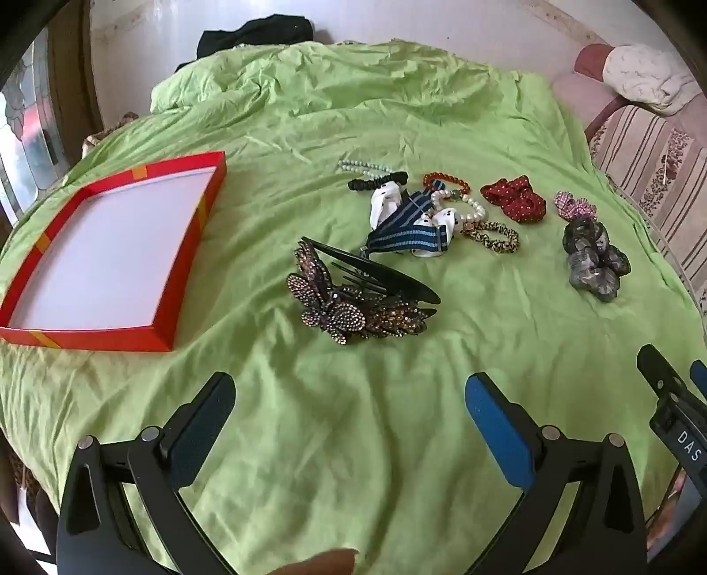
For this image, is the spot at column 277, row 186 less than 600 mm away from the camera?
Yes.
Work out how far the spot at column 274, row 336 is from the camera's viewpoint. A rough figure will do.
159 mm.
What's the camera depth reading for the spot at column 463, row 195? A rough figure will do.
298 mm or so.
Give me the direct distance from the spot at column 328, row 289 to the spot at column 416, row 507. A rough figure will do.
128 mm or so.
Would you say the spot at column 416, row 507 or the spot at column 308, row 379 is farther from the camera?
That's the spot at column 308, row 379.
How far apart are the spot at column 308, row 379 and the spot at column 150, row 266 in real space, point to point? A rough figure will do.
Roughly 169 mm in a straight line.
Which is nearer to the camera, would you say: the spot at column 150, row 266 or the spot at column 328, row 289?
The spot at column 328, row 289, by the look of it.
Could you work out the distance between the spot at column 274, row 336 and the spot at column 277, row 186? A rough figure will do.
~191 mm
